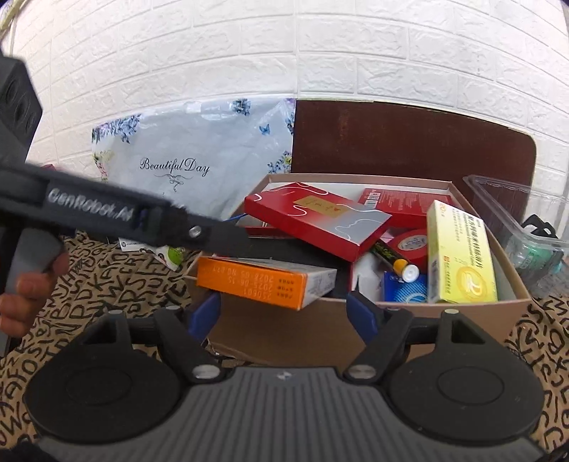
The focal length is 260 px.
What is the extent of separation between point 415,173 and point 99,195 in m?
0.447

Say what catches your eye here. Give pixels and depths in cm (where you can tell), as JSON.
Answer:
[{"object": "orange-ended white carton", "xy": [265, 280], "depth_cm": 11.9}, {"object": "brown cardboard box", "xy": [476, 317]}]

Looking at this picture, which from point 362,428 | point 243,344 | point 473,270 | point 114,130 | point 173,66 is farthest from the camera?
point 114,130

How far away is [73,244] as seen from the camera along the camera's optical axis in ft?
1.548

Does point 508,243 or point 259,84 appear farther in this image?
point 259,84

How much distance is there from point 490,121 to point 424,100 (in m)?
0.134

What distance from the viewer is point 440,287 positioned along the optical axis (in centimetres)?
17.4

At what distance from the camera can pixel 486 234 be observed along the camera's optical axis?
0.235 metres

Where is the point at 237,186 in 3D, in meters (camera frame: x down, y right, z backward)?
(-0.088, -0.090, -0.479)

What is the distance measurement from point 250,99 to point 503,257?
43.0 cm

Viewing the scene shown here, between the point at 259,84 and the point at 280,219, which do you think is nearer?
the point at 280,219

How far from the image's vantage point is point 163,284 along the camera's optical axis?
1.201 ft

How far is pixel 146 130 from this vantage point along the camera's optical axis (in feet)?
1.483

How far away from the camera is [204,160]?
0.465 metres

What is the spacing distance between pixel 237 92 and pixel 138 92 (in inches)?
9.03

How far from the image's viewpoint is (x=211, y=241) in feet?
0.414

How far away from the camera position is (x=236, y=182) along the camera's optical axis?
18.69 inches

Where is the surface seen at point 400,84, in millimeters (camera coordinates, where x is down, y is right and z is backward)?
(-263, 201, -379)
